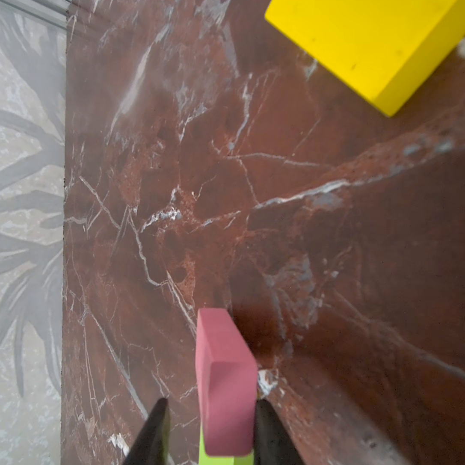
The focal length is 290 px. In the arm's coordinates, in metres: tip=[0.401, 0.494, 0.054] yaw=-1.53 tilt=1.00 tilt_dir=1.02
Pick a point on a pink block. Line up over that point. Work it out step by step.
Pink block: at (224, 383)
Spot straight below the gripper: (212, 410)
Offset right in the image ≈ 0.009 m
Offset up in the image ≈ 0.012 m
Image right, in the arm's axes = (cos(yaw), sin(yaw)) = (cos(-1.53), sin(-1.53)) = (0.041, -0.999)
Image up, in the arm's axes = (-sin(yaw), cos(yaw)) = (0.999, 0.041)
Move = offset right * image right + offset up * image up = 0.009 * (0.041, -0.999) + 0.012 * (0.999, 0.041) = (0.012, -0.008) m
Goal = tip + move = (0.401, 0.494) + (0.012, -0.008) = (0.413, 0.486) m
Distance to move = sqrt(0.012^2 + (-0.008)^2) = 0.014 m
Lined up already (within 0.02 m)? 0.014 < 0.02, so yes
